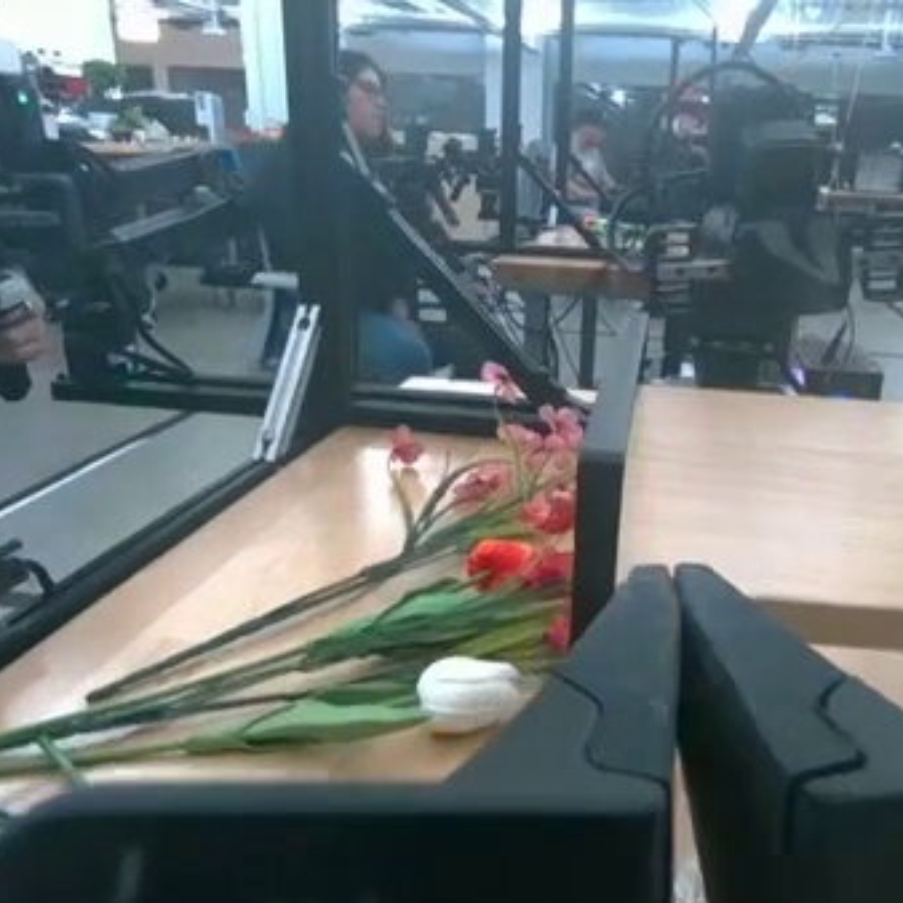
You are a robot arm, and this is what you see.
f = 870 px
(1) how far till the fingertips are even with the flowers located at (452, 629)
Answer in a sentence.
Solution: The approach-axis offset between the TCP and the flowers located at (452, 629) is 28.7 cm.
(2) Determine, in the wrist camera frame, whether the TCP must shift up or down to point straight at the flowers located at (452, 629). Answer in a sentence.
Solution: In this camera frame, the fingers aim at the flowers located at (452, 629) once they move down.
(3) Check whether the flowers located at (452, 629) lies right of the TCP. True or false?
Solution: False.
